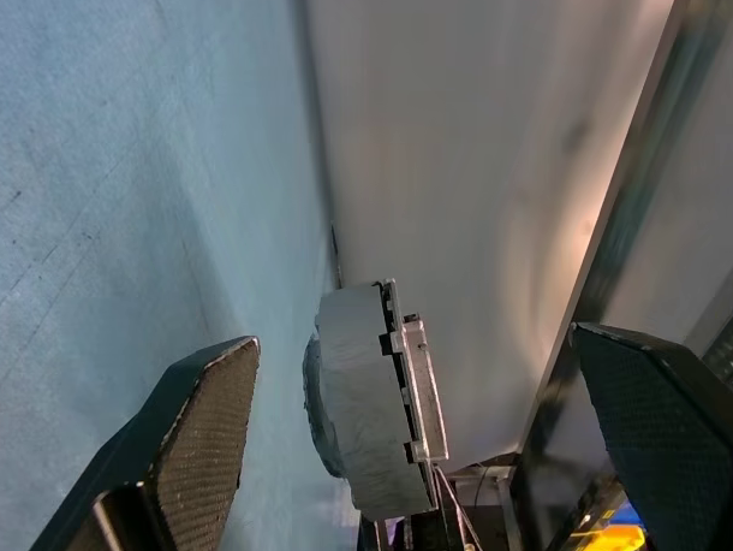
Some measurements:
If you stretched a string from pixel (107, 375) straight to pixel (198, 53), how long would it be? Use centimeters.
around 18.4 centimeters

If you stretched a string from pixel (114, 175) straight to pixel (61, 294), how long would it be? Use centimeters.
around 5.1 centimeters

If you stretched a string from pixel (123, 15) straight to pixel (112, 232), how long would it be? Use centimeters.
around 8.4 centimeters

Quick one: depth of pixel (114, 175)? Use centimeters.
around 17.0 centimeters

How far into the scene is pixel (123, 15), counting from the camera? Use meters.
around 0.179 meters

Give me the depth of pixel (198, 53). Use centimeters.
around 25.9 centimeters

